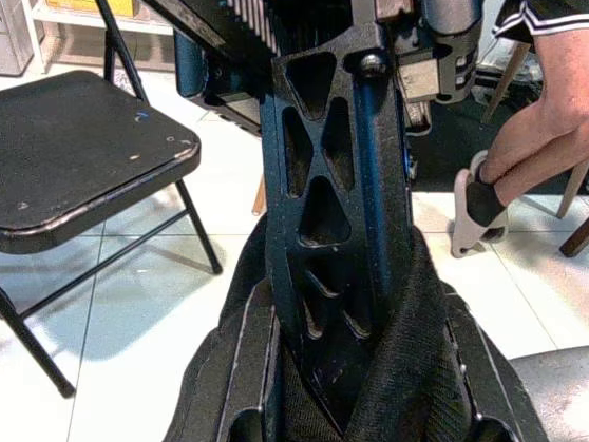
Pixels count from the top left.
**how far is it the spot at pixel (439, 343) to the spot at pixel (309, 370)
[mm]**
25 mm or so.

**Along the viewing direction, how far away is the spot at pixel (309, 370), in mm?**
82 mm from the camera.

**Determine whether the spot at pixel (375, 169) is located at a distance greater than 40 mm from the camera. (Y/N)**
Y

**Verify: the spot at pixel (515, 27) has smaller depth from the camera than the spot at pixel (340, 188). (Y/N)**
N

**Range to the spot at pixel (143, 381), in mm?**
Close to 821 mm.

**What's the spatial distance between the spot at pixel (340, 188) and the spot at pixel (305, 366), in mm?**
The distance is about 35 mm.

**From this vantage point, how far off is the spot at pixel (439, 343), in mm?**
Around 74 mm.

